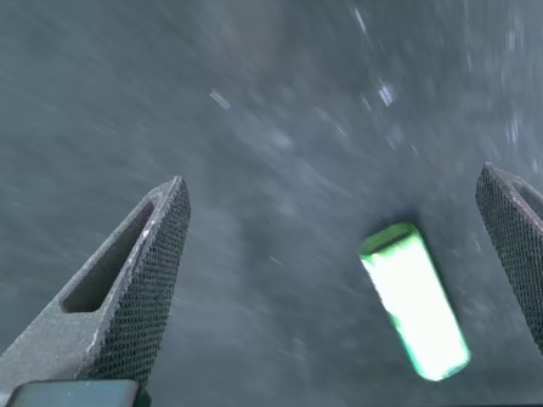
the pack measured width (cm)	3.1
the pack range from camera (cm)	19.3
